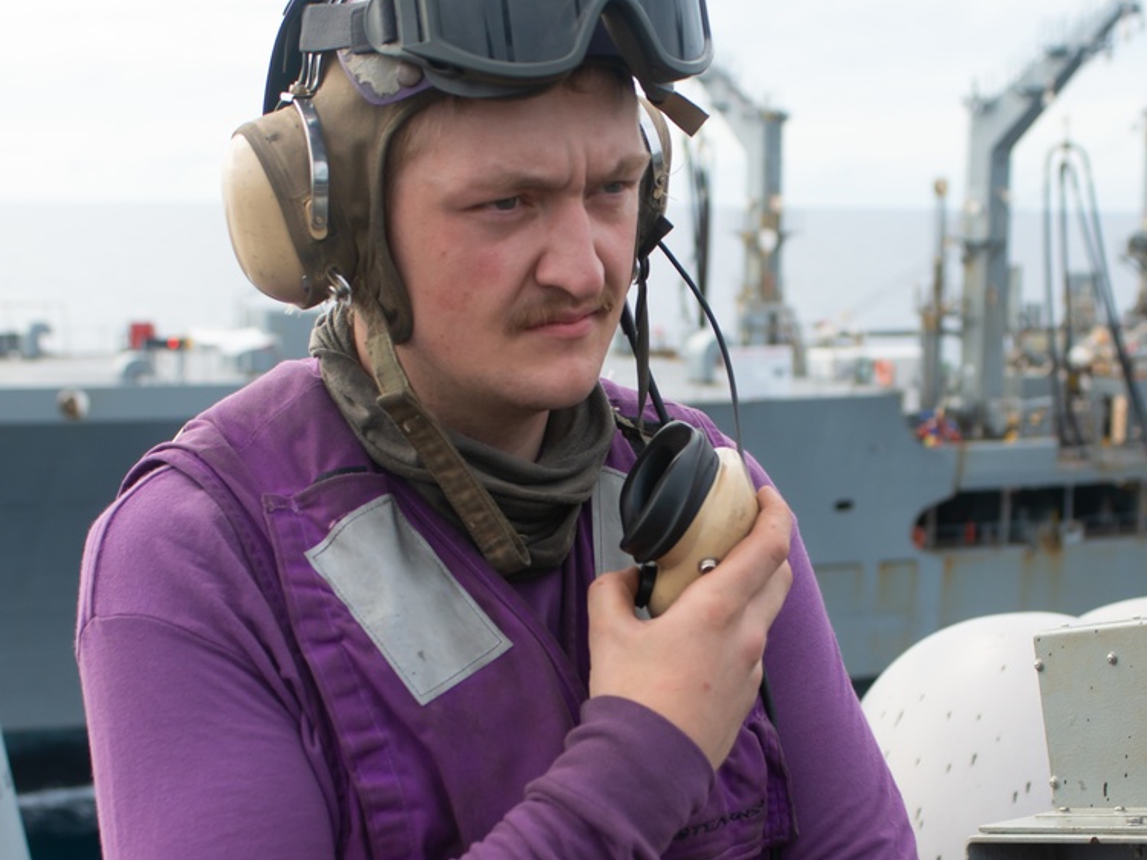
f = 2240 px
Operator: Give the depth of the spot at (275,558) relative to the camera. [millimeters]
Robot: Around 1054 millimeters.
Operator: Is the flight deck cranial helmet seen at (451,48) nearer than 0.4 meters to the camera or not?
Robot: no
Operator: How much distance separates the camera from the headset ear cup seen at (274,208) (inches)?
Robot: 43.1 inches.
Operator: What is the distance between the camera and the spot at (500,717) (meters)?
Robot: Looks like 1.084 meters.
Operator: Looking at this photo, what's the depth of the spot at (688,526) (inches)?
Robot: The camera is 43.4 inches from the spot at (688,526).
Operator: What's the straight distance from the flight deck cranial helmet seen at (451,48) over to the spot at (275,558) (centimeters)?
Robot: 25.1 centimeters or so.
